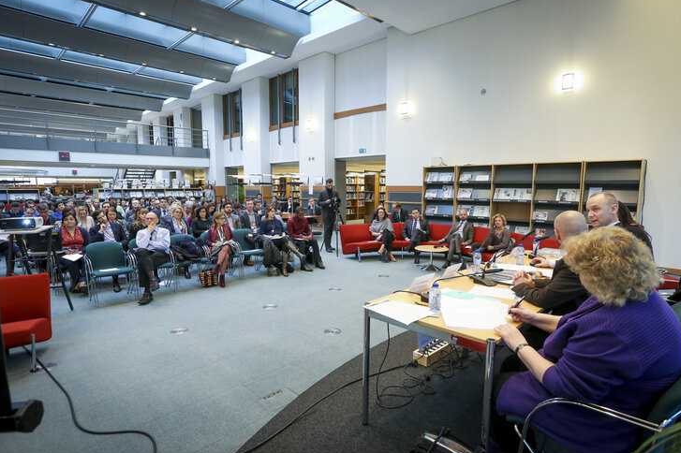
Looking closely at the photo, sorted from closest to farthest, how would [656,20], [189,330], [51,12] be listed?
[189,330] < [656,20] < [51,12]

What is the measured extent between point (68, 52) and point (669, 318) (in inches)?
608

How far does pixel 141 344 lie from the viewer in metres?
3.42

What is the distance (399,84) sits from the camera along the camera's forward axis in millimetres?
9104

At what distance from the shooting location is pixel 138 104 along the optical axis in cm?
1581

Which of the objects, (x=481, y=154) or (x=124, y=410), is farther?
(x=481, y=154)

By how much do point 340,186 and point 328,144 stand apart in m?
1.44

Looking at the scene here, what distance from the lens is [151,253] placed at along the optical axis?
16.2 ft

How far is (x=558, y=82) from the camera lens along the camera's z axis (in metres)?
6.74

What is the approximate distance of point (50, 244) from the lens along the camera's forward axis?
170 inches

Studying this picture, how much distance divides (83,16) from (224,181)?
25.8ft

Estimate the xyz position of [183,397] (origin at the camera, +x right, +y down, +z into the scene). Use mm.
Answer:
(-1139, 1239, 2545)

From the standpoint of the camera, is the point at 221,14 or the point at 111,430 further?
the point at 221,14

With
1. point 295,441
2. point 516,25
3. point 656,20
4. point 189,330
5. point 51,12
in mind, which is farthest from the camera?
point 51,12

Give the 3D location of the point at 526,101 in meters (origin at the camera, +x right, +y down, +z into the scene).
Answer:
(3.79, -2.54, 7.15)

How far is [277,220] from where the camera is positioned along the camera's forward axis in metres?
6.62

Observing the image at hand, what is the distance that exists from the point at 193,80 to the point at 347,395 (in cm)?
1447

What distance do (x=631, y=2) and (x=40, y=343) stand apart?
954 centimetres

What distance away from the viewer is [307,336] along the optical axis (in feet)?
11.6

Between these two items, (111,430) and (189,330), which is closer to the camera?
(111,430)

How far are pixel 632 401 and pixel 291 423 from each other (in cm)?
179

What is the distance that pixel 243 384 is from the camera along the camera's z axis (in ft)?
8.88

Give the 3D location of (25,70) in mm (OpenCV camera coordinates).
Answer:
(-9834, -4876, 11172)
